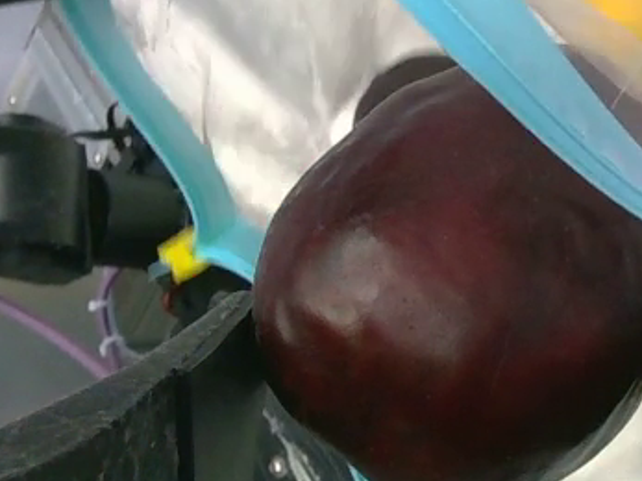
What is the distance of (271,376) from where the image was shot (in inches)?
5.04

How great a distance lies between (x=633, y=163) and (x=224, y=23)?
0.48 meters

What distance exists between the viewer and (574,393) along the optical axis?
0.360 ft

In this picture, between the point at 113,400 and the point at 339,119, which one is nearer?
the point at 113,400

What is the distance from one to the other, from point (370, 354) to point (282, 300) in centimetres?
1.7

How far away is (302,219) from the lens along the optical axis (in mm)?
123

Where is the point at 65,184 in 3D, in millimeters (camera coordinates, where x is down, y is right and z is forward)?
(-32, -136, 484)

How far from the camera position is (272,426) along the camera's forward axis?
49.1 centimetres

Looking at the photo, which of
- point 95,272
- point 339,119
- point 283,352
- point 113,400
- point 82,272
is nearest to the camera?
point 113,400

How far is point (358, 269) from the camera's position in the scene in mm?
114

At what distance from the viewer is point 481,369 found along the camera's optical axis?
10.8 centimetres

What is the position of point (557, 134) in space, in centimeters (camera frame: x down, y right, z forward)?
(-1.4, 3.1, 10.3)

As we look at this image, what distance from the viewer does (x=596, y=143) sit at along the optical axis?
0.343 feet

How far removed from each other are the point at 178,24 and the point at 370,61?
0.671 feet

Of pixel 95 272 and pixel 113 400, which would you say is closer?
pixel 113 400

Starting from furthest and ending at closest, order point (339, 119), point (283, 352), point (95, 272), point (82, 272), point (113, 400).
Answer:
1. point (95, 272)
2. point (82, 272)
3. point (339, 119)
4. point (283, 352)
5. point (113, 400)

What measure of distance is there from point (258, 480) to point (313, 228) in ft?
1.32

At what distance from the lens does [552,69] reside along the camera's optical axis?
10.2cm

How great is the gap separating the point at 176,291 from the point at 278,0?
0.20 meters

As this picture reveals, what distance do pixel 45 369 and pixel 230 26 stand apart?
1.050ft

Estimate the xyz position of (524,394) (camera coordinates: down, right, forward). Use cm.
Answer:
(2.1, 2.8, 10.8)

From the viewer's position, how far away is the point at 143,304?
1.991ft
